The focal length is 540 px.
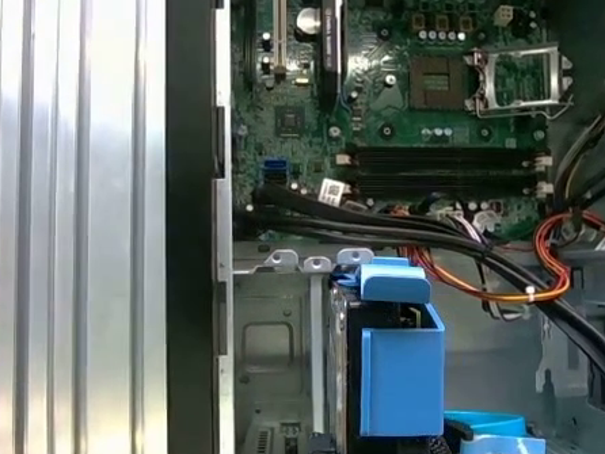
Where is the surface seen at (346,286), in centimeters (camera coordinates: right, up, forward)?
(1.2, -1.6, 14.2)

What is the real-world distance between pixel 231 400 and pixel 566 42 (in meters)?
0.341

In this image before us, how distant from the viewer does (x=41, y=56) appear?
0.409 meters

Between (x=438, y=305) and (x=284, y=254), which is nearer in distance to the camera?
(x=284, y=254)

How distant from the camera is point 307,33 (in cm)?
39.1

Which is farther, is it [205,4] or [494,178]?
[494,178]

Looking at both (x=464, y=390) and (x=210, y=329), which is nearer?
(x=210, y=329)

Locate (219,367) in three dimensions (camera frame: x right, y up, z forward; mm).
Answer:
(-35, -60, 231)

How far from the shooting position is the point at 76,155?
40.3 cm

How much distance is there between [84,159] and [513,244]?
0.320m

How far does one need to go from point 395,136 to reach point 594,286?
17.3cm

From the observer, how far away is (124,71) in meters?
0.408

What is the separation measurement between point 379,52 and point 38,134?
10.03 inches

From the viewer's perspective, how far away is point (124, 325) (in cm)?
39.3

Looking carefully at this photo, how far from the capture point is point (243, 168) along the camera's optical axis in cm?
38.8

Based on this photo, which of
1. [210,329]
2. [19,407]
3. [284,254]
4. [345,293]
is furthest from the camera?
[19,407]

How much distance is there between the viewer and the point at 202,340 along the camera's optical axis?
0.226m

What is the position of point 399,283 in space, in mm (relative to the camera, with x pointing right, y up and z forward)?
(23, -13, 123)

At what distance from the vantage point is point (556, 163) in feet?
1.327

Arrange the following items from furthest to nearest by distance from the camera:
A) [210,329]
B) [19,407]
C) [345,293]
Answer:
1. [19,407]
2. [210,329]
3. [345,293]

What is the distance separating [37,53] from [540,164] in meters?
0.376

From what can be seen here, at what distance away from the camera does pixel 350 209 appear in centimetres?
31.9

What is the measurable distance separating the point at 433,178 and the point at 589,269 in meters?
0.124
